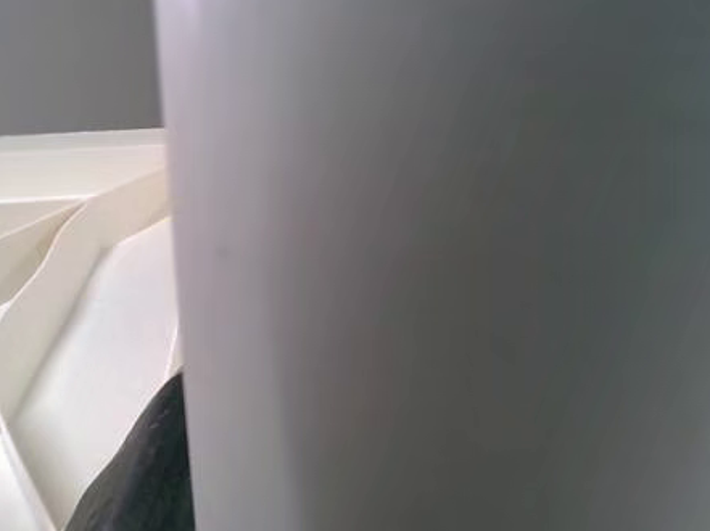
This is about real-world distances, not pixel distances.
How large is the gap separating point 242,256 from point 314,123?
0.012 metres

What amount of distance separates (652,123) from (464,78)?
0.50 inches

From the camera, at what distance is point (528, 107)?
0.044m

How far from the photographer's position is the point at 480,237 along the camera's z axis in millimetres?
47

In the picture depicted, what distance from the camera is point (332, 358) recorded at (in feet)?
0.170

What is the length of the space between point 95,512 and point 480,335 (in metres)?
0.041

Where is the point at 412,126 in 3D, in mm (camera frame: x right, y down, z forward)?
(4, -10, 46)

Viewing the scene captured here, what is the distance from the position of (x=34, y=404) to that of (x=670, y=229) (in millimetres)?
282

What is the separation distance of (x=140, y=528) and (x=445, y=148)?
44 millimetres

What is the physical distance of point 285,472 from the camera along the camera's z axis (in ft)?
0.183

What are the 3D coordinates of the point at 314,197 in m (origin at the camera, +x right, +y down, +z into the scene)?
(-0.003, -0.005, 0.049)

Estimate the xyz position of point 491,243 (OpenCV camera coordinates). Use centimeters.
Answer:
(1.0, -0.2, 4.7)

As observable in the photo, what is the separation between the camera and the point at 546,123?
0.045m

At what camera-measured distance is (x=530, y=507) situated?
2.10 inches

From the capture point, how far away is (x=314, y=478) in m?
0.055

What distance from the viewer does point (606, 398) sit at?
5.0 centimetres

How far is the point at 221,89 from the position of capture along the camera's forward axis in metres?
0.049
